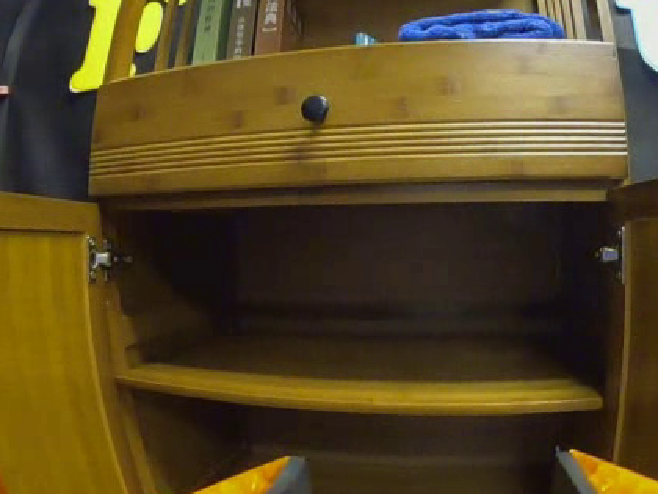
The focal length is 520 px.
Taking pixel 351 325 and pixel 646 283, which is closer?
pixel 646 283

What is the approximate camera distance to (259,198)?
27.5 centimetres

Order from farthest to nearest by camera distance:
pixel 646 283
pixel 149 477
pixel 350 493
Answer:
pixel 350 493 > pixel 149 477 > pixel 646 283

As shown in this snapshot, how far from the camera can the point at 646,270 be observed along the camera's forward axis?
0.702 ft

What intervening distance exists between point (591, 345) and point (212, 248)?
346mm

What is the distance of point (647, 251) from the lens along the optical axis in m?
0.21

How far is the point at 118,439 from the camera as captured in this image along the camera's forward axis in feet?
1.00

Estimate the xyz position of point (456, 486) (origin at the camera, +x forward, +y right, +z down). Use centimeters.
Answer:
(45.0, 12.0, 28.2)

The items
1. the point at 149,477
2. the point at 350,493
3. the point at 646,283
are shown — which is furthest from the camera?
the point at 350,493

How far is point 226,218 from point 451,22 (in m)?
0.31

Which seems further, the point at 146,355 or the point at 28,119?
the point at 28,119

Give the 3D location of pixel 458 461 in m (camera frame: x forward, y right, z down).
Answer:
(0.493, 0.132, 0.271)

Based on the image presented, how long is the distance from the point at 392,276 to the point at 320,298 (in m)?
0.08

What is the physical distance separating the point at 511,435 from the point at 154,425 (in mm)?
363

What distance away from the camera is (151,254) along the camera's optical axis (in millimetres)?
369

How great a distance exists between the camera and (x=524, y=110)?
240mm

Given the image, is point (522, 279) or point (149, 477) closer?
point (149, 477)

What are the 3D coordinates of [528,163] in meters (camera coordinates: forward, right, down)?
(0.240, 0.102, -0.049)

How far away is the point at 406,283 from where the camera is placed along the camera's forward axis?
1.619 ft

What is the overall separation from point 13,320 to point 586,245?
0.36 m

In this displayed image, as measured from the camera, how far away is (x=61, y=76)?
54.8cm

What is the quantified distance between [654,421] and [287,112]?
0.27 metres

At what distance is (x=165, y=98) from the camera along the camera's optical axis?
27.9cm
